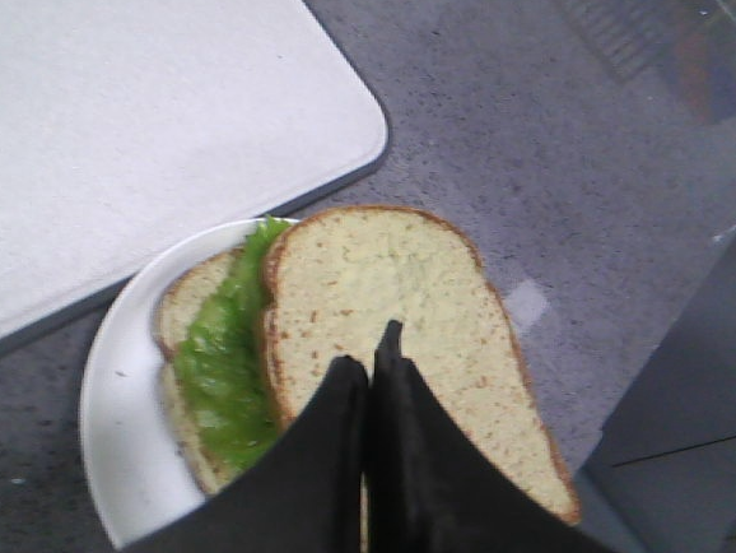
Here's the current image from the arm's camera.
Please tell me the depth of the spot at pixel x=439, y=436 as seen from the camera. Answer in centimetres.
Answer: Its depth is about 9.1 centimetres.
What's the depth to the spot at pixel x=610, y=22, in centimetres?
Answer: Its depth is about 61.7 centimetres.
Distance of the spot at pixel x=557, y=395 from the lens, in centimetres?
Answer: I'd estimate 36.8 centimetres.
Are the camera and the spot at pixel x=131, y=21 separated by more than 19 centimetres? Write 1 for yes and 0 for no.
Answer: 1
